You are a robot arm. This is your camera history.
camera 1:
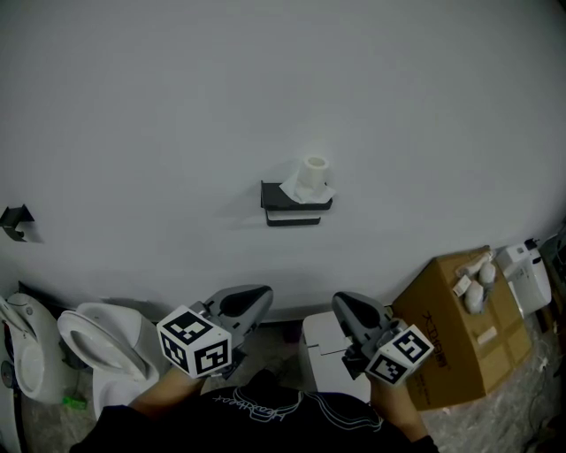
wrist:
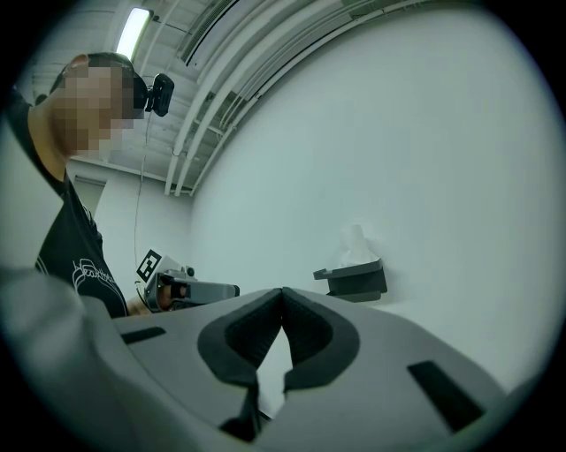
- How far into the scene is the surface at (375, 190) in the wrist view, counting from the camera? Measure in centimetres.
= 34.1
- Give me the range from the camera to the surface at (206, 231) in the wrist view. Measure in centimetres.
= 128.3
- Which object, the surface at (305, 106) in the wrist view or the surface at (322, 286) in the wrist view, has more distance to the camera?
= surface at (305, 106) in the wrist view
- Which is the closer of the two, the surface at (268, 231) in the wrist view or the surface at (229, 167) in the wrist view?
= surface at (268, 231) in the wrist view
